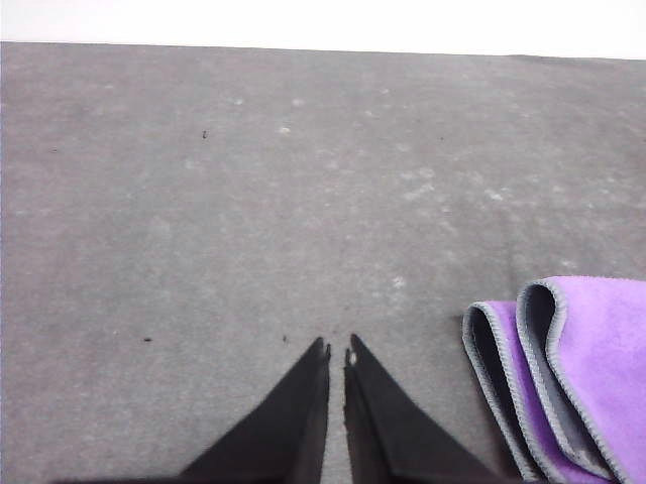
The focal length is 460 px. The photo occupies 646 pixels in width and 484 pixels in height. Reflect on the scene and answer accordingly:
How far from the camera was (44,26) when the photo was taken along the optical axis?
0.625m

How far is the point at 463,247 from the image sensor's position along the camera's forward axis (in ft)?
1.100

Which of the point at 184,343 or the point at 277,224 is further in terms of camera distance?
the point at 277,224

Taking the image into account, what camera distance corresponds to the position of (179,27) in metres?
0.649

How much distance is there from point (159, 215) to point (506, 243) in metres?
0.258

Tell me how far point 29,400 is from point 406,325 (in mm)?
197

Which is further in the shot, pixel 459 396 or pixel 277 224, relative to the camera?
pixel 277 224

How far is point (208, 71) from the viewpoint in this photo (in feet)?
1.925

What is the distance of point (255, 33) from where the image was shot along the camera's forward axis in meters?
0.667

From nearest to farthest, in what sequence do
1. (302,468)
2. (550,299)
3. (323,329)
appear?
(302,468) < (550,299) < (323,329)

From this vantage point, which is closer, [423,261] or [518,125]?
[423,261]

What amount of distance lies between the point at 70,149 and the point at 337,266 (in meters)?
0.274

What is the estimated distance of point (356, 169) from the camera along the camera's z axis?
41.5 centimetres

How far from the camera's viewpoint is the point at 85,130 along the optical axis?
43.8 cm

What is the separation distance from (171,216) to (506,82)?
1.637 ft

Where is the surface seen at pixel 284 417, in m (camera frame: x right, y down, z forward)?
(-0.009, 0.032, 0.084)

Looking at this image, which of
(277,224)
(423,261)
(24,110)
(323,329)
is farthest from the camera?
(24,110)

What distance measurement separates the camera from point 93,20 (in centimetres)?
62.9

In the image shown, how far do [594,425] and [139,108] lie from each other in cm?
48.0

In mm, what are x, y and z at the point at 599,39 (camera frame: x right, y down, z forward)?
(421, -323, 737)

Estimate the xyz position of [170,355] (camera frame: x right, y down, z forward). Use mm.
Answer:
(-88, 61, 245)

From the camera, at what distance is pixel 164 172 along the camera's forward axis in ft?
1.275

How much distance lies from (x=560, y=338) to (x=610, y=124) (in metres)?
0.417
